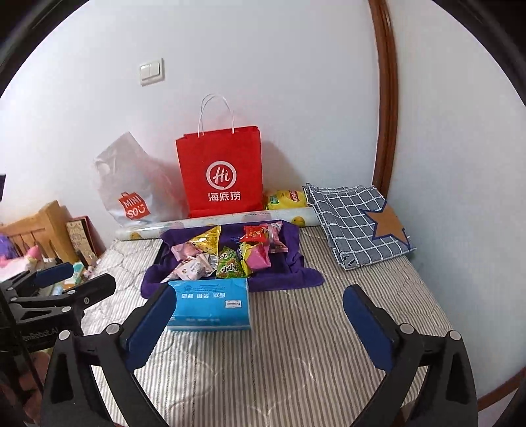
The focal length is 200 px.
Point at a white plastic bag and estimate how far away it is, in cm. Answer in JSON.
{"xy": [135, 190], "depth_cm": 48.6}
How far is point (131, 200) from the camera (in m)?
0.510
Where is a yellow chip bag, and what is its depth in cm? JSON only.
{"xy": [207, 242], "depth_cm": 45.7}
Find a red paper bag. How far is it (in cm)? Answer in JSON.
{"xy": [220, 163], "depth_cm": 51.8}
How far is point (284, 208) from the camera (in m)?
0.612
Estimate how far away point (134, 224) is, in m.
0.551
